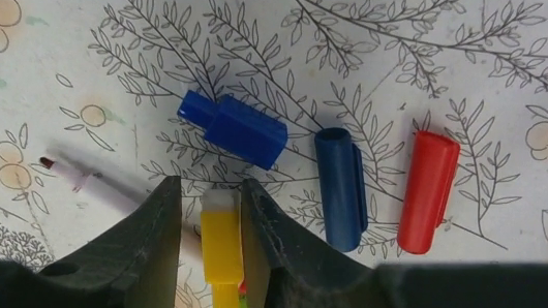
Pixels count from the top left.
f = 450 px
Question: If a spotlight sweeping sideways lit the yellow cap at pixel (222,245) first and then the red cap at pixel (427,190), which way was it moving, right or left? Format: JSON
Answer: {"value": "right"}

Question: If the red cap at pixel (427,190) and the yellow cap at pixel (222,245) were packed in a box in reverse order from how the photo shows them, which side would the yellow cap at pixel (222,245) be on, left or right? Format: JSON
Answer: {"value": "right"}

